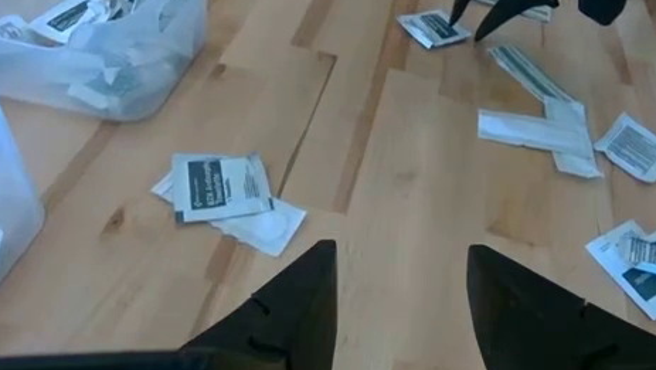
Operator: Need depth of point <439, 162> from the camera.
Robot: Approx. 32 centimetres.
Operator: How far into the scene is point <179, 19>, counting from the camera?
Robot: Approx. 33 centimetres.
Operator: Point <655, 12> and point <447, 38>: which is further from the camera?
Robot: Point <655, 12>.
Operator: How far is point <371, 251> from me, looking through this camera?
Robot: Approx. 27 centimetres.
Operator: Along the viewing direction, how far away is point <523, 261>?
Robot: Approx. 27 centimetres.
Operator: Looking at this photo, what's the depth of point <197, 328>?
Robot: Approx. 24 centimetres.
